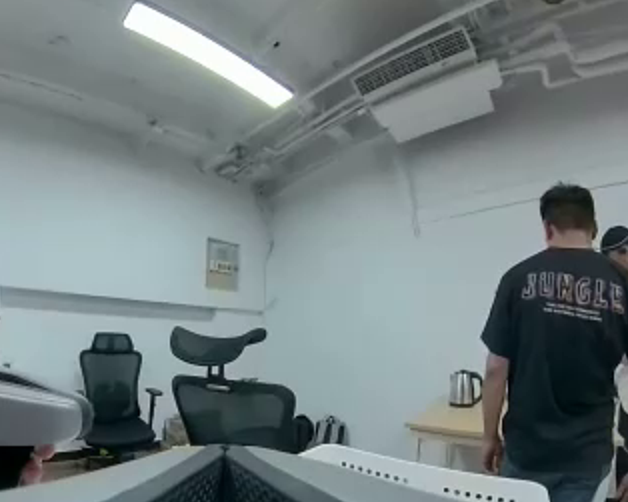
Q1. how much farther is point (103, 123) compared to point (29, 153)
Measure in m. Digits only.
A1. 0.58

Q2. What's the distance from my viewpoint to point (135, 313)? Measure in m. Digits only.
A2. 2.42

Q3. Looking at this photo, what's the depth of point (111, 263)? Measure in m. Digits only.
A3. 2.27

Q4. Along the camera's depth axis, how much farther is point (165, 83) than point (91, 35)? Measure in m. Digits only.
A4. 0.69

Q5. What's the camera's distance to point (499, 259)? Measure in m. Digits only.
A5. 2.41

